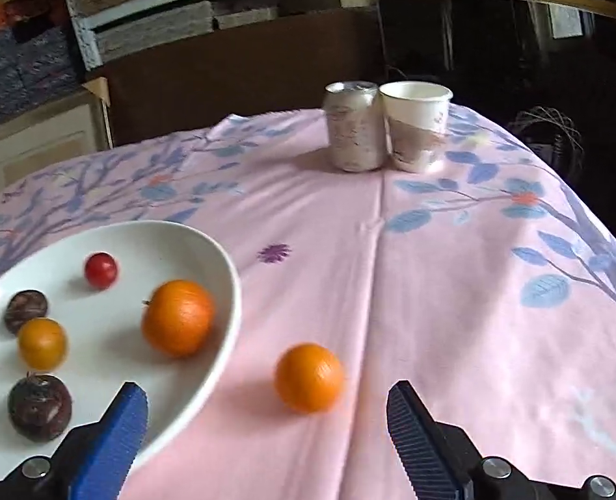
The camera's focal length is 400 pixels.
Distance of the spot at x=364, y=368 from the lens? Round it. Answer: 0.22 m.
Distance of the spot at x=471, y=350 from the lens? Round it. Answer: 0.21 m.
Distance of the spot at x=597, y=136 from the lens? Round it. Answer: 0.99 m.
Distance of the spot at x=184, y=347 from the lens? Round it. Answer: 0.21 m.
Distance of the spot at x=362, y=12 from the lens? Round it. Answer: 0.99 m.
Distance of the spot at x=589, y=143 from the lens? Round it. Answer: 1.01 m.
